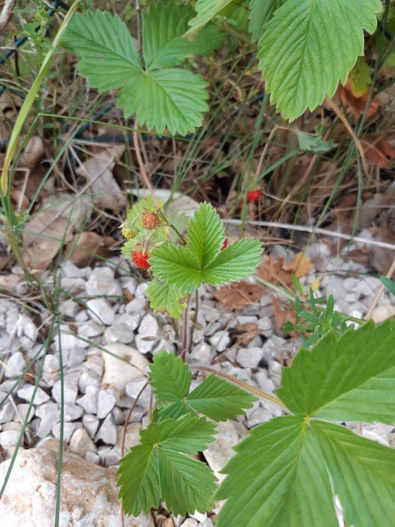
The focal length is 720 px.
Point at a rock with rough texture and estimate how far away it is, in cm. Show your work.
Location: (121, 368)
Endpoints: (113, 387), (130, 346)
Apparent span = √((130 - 113)² + (387 - 346)²) = 44 px
True span ≈ 3.1 cm
Distance = focal length × true span / apparent span = 720 × 3.1 / 44 = 50.7 cm
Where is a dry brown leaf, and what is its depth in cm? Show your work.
Location: (104, 179)
Endpoints: (100, 151), (109, 209)
Apparent span = √((109 - 100)² + (209 - 151)²) = 59 px
True span ≈ 5.1 cm
Distance = focal length × true span / apparent span = 720 × 5.1 / 59 = 62.2 cm
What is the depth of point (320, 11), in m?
0.420
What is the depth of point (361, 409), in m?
0.359
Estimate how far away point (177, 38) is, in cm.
52.9
